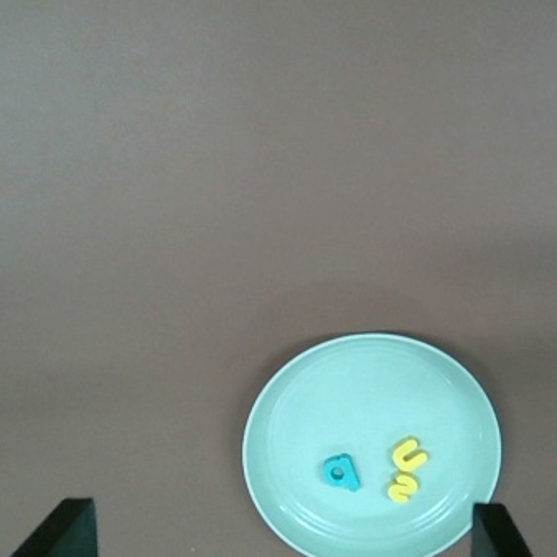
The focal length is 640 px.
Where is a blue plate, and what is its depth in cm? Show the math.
Pixel: (355, 396)
Endpoints: (301, 551), (440, 353)
Apparent size = sqrt((440 - 301)^2 + (551 - 353)^2) = 242 px
Physical size: about 19.7 cm
Depth = focal length * physical size / apparent size = 640 * 19.7 / 242 = 52.1 cm
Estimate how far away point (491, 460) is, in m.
0.49
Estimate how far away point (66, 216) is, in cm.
47.4
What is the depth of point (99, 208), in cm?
47.2
